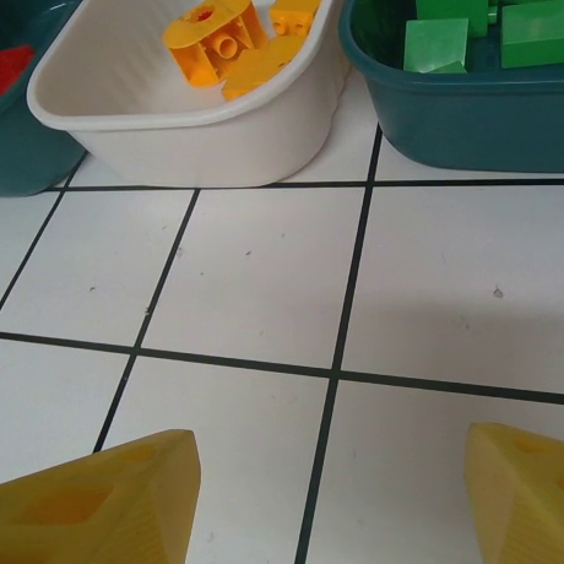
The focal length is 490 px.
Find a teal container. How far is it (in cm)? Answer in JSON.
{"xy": [557, 119], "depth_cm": 18.1}
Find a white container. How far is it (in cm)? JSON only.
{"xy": [107, 85], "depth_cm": 29.6}
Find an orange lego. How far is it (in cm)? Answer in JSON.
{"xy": [209, 37], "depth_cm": 29.8}
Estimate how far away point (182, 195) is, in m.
0.277
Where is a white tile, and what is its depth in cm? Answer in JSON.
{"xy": [475, 278], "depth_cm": 20.5}
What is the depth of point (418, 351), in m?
0.195
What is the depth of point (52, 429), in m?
0.221
